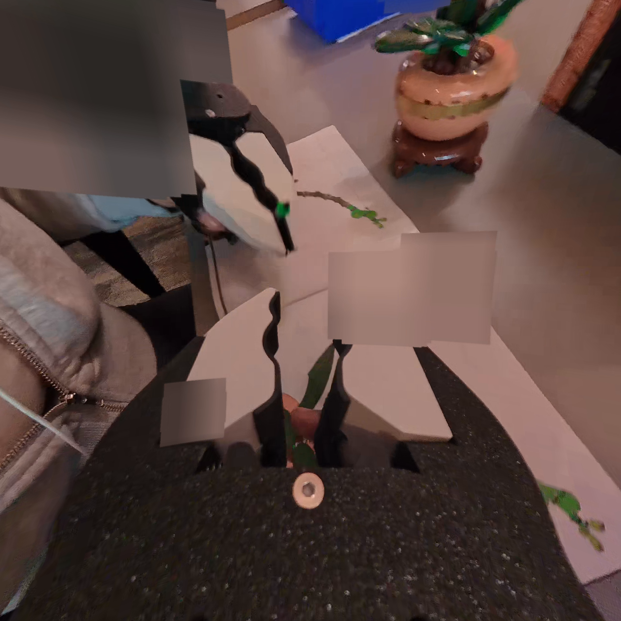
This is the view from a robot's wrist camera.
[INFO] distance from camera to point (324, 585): 1.5 inches
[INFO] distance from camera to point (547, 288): 6.9 inches
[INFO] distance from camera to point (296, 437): 6.5 inches
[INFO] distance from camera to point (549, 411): 5.8 inches
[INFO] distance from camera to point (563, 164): 8.5 inches
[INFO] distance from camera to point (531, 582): 1.5 inches
